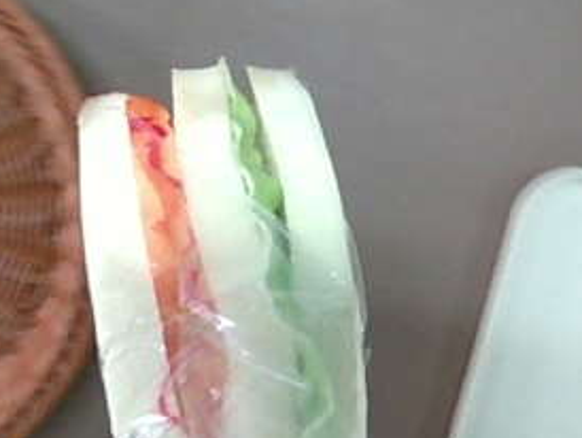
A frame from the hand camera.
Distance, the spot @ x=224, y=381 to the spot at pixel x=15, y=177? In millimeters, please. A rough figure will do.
Roughly 342 mm in a straight line.

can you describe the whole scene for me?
a sandwich in clear plastic wrap is in the middle, with white bread and orange, pink and green fillings. part of a brown woven basket shows on the left, and a pale object with a rounded corner is on the right. the background is a plain grayish-brown surface.

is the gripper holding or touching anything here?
can't tell, no gripper in view

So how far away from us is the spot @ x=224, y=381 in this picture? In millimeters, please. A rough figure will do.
About 133 mm from the camera.

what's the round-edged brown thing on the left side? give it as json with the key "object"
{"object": "woven basket"}

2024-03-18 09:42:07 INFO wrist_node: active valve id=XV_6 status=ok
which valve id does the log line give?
the log gives the valve id as XV_6.

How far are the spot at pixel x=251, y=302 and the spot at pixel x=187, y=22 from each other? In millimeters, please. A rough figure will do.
It comes to 332 mm.

